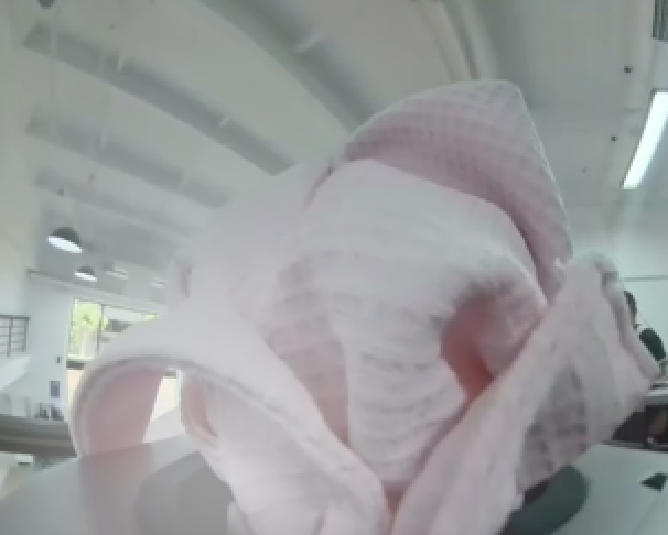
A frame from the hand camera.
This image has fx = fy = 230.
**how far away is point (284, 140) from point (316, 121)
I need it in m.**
Between point (316, 121) and point (284, 140), the distance is 0.55 metres.

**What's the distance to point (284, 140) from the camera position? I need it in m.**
Looking through the camera, point (284, 140) is about 2.98 metres away.

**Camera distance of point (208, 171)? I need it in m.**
Relative to the camera, point (208, 171) sits at a depth of 3.46 metres.

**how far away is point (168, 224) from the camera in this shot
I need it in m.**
The z-distance from the camera to point (168, 224) is 4.28 metres.

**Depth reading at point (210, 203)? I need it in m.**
Measured from the camera, point (210, 203) is 4.11 metres away.

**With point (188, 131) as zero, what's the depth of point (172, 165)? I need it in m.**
From the viewpoint, point (172, 165) is farther than point (188, 131) by approximately 0.57 metres.

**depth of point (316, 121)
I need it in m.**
The scene depth at point (316, 121) is 2.65 metres.

